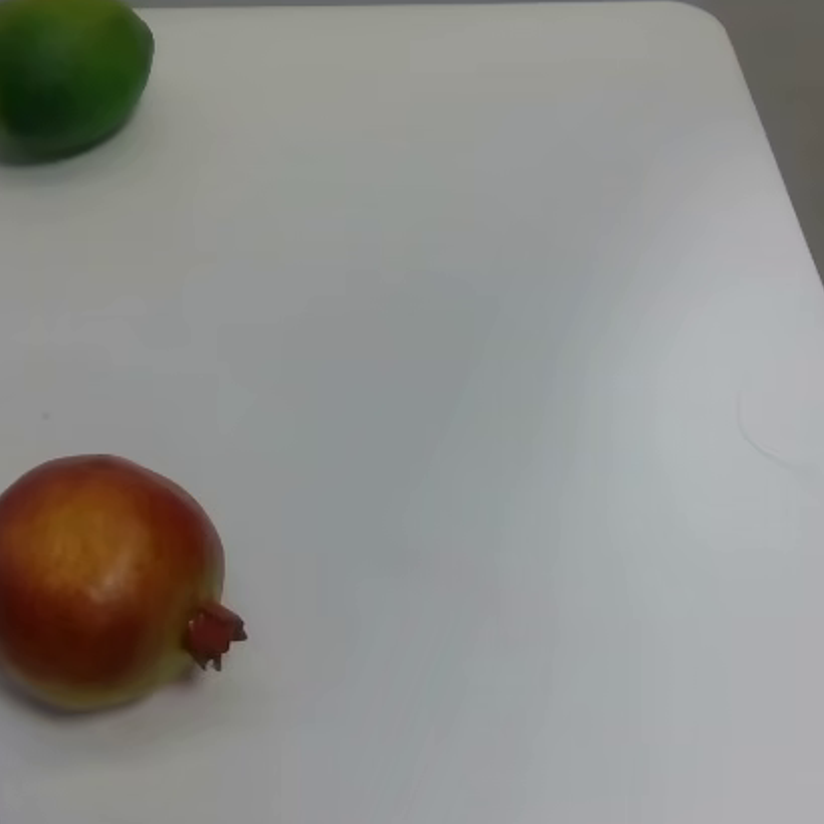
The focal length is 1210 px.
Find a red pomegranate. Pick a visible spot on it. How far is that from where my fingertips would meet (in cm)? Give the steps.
Where the fingertips would meet: at (517, 774), depth ≈ 12.0 cm
Red pomegranate: at (95, 577), depth ≈ 33.8 cm
Forward = object depth − fingertip depth = 33.8 − 12.0 = 21.8 cm
Right of the fingertips ≈ -10.9 cm
Down from the fingertips ≈ 0.1 cm
Total distance = √(forward² + right² + down²) = √(21.8² + (-10.9)² + 0.1²) = 24.4 cm
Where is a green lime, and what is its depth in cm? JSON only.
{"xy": [53, 69], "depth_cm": 50.3}
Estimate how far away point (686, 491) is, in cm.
42.8
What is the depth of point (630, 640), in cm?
38.9
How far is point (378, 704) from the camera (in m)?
0.378
